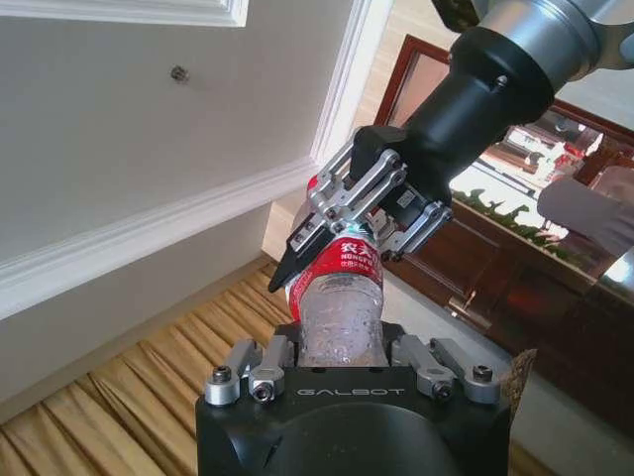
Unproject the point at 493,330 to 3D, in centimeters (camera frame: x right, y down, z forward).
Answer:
(91.1, 45.4, 201.9)

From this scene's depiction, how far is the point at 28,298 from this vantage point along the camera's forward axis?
1436mm

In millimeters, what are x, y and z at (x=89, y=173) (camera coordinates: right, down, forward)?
(-887, -273, 1501)

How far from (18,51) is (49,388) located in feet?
5.460

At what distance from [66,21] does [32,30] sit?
0.106 m

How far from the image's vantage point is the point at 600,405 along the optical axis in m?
1.830

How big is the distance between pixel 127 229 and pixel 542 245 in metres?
1.940

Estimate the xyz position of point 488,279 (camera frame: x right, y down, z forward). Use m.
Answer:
(0.871, 0.183, 1.988)

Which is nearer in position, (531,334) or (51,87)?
(51,87)

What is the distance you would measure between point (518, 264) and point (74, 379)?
7.881ft

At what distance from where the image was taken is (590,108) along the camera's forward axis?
157.1cm

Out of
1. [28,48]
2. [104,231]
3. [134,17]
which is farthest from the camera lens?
[104,231]

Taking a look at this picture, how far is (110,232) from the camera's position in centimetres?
174.0

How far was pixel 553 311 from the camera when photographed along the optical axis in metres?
1.854

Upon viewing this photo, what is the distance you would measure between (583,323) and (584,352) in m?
0.143

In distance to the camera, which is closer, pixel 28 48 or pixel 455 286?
pixel 28 48

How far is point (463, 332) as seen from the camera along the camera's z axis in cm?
218.3

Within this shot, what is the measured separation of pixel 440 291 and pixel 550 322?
54.7 centimetres

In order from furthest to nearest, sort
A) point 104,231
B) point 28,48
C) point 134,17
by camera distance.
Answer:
point 104,231 → point 134,17 → point 28,48

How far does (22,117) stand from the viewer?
47.69 inches

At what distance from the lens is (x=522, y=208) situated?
188.1 centimetres

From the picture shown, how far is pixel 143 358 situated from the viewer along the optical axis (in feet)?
7.588

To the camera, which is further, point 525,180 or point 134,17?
point 525,180
